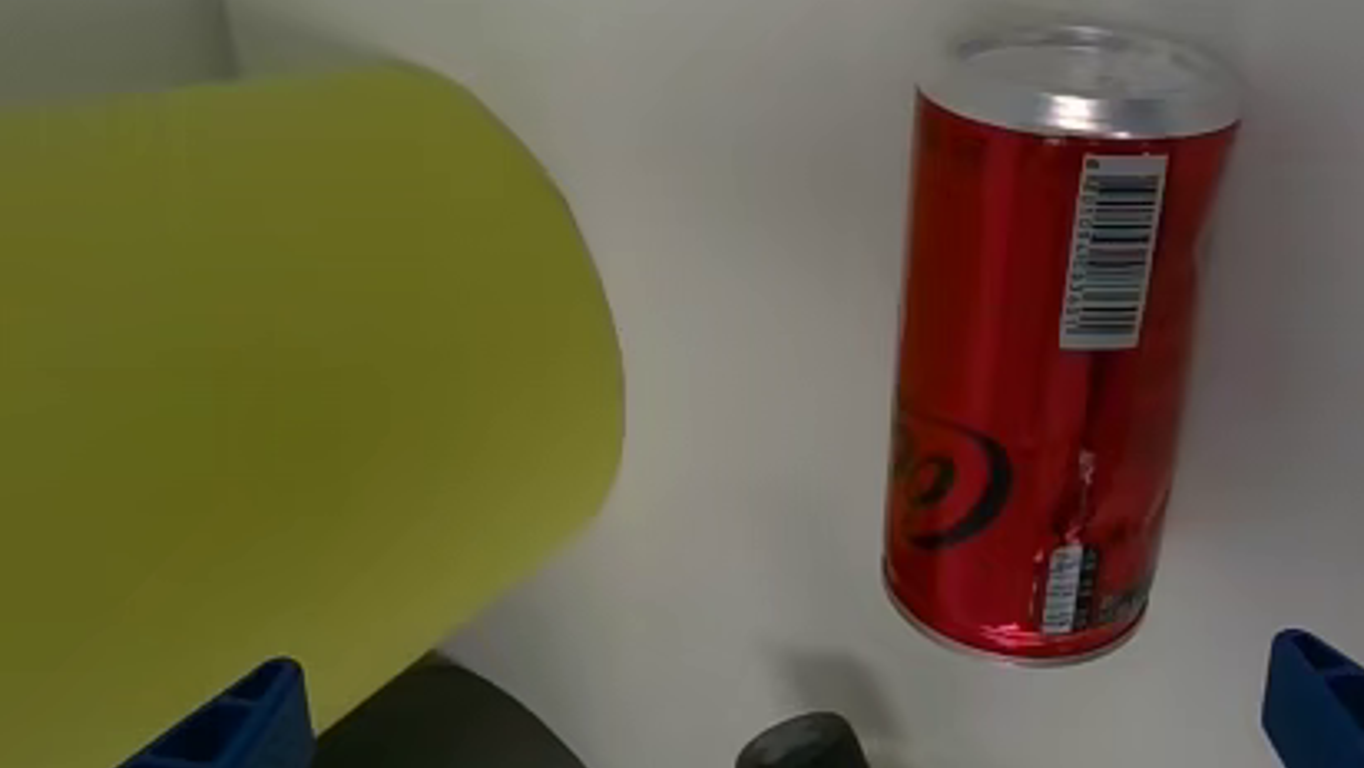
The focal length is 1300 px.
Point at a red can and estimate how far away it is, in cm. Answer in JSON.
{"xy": [1057, 220], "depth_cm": 19.6}
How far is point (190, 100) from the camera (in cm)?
31.4
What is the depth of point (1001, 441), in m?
0.21
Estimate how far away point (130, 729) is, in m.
0.25
